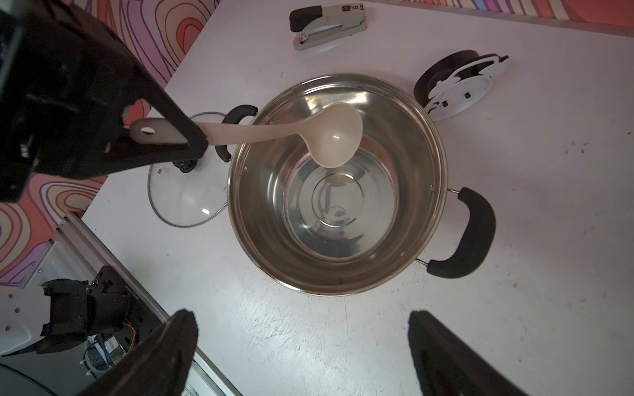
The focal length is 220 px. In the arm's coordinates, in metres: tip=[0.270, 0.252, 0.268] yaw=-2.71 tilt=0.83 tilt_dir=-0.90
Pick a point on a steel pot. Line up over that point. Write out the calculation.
Steel pot: at (331, 230)
Going straight down, the gripper lands at: (342, 298)
Gap right in the picture ≈ -0.027 m
Gap up in the picture ≈ 0.090 m
Picture right, in the arm's axes = (cos(yaw), sin(yaw)) = (cos(-2.71), sin(-2.71)) = (-0.908, -0.418)
Picture up, in the arm's axes = (-sin(yaw), cos(yaw)) = (0.418, -0.908)
Move = gap right * picture right + gap up * picture up = -0.027 * (-0.908, -0.418) + 0.090 * (0.418, -0.908) = (0.062, -0.070) m
Target = tip + move = (0.270, 0.252) + (0.062, -0.070) = (0.332, 0.182) m
Distance to move = sqrt(0.062^2 + (-0.070)^2) = 0.094 m
Lined up before the move (within 0.02 m)? 0.094 >= 0.02, so no
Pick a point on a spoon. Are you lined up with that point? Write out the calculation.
Spoon: at (331, 131)
Going straight down, the gripper lands at: (342, 298)
Gap right in the picture ≈ -0.010 m
Gap up in the picture ≈ 0.212 m
Picture right, in the arm's axes = (cos(yaw), sin(yaw)) = (cos(-2.71), sin(-2.71)) = (-0.908, -0.418)
Picture up, in the arm's axes = (-sin(yaw), cos(yaw)) = (0.418, -0.908)
Move = gap right * picture right + gap up * picture up = -0.010 * (-0.908, -0.418) + 0.212 * (0.418, -0.908) = (0.098, -0.188) m
Target = tip + move = (0.270, 0.252) + (0.098, -0.188) = (0.368, 0.064) m
Distance to move = sqrt(0.098^2 + (-0.188)^2) = 0.212 m
Lined up (within 0.02 m)? 0.212 >= 0.02, so no
